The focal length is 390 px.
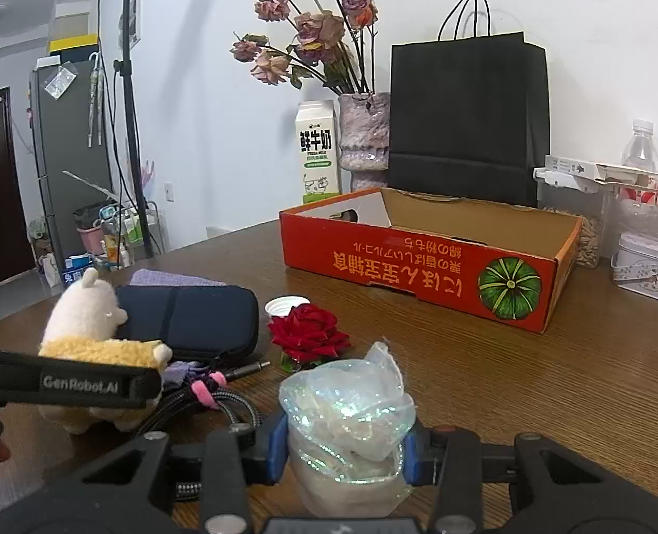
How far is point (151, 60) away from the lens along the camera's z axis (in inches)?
60.19

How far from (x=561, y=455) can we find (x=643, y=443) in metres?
0.186

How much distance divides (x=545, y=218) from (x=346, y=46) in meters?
0.500

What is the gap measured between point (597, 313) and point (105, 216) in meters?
2.204

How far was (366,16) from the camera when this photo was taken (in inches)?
18.74

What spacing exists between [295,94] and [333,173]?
14.04 inches

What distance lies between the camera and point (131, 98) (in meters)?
0.848

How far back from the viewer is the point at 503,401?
0.228 meters

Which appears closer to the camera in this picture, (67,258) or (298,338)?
(298,338)

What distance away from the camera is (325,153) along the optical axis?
28.07 inches

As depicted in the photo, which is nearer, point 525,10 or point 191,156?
point 525,10

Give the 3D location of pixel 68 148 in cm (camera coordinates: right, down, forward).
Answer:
(-179.1, -88.5, 218.1)

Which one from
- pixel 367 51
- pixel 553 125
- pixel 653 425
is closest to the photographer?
pixel 653 425

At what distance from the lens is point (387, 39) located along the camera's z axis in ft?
2.277

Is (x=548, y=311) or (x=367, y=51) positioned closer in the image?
(x=548, y=311)

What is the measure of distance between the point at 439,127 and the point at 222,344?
469 millimetres

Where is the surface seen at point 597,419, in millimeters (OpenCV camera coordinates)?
(176, 94, 197)

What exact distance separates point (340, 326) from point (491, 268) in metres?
0.141

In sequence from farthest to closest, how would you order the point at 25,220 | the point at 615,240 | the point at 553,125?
the point at 25,220 > the point at 553,125 > the point at 615,240

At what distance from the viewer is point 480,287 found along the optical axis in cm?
32.9

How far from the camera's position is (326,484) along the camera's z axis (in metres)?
0.104

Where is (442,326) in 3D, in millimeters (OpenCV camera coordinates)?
(100, 51, 329)

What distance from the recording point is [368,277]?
413 millimetres
